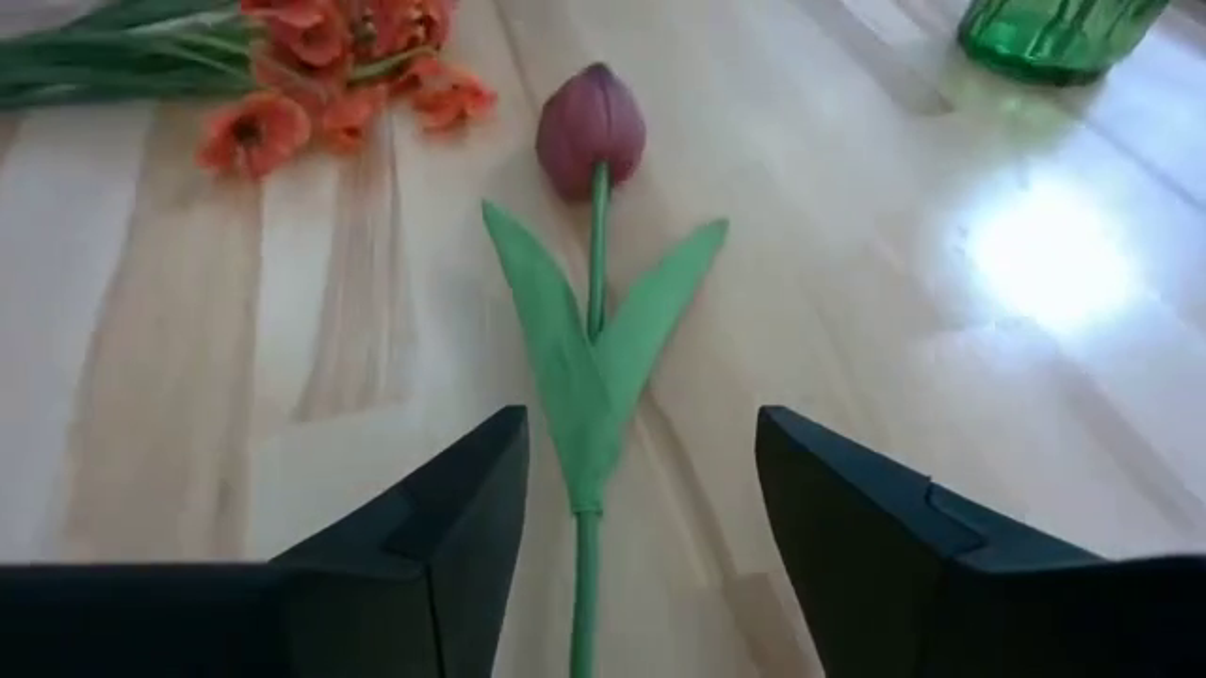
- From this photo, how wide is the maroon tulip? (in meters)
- 0.037 m
